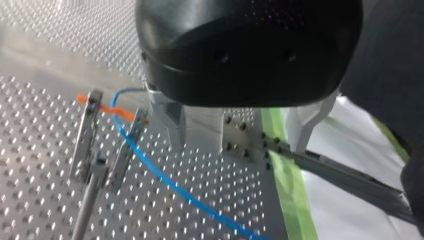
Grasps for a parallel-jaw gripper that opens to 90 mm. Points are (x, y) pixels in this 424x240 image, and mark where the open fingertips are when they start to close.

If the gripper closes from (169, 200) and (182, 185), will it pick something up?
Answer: Yes

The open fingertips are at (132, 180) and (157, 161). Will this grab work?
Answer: No

